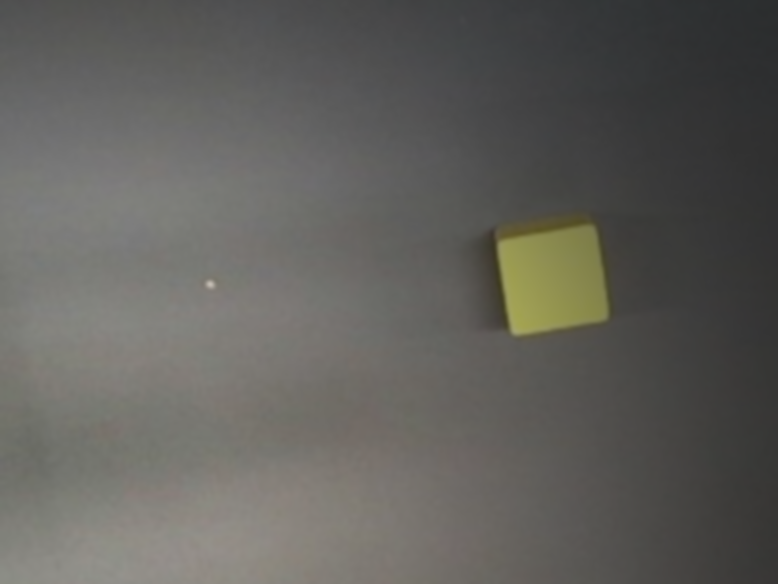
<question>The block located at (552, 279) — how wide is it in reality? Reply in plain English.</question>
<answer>The width across the block located at (552, 279) works out to 5.3 cm.</answer>
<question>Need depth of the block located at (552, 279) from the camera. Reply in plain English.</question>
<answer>In this image, the depth of the block located at (552, 279) is roughly 53.9 cm.</answer>
